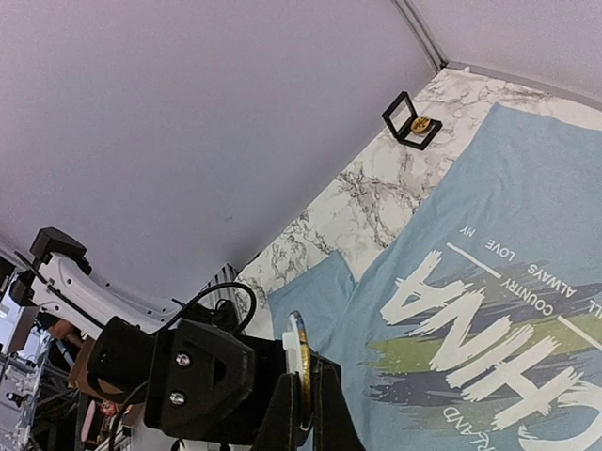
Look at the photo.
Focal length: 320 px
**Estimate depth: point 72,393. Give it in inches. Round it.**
The camera is 97 in from point 72,393.

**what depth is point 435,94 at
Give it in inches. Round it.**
Somewhere near 24 in.

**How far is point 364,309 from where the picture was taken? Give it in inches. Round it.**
Point 364,309 sits about 18 in away.

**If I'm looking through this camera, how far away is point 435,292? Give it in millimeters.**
It's 390 mm away.

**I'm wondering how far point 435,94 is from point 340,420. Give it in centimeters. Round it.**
The distance is about 68 cm.

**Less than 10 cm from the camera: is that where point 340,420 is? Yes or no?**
yes

